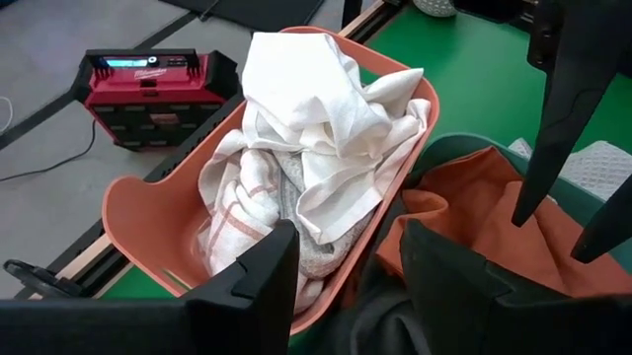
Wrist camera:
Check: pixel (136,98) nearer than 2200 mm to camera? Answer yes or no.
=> Yes.
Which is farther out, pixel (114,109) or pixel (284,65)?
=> Pixel (114,109).
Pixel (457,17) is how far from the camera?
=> Around 553 mm.
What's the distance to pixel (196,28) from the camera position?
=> Around 1828 mm.
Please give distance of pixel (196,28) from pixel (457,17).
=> Around 1698 mm.
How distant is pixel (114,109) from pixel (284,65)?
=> Around 1097 mm.
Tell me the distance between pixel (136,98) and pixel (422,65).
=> Around 983 mm.
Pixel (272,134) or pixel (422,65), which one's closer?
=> Pixel (272,134).
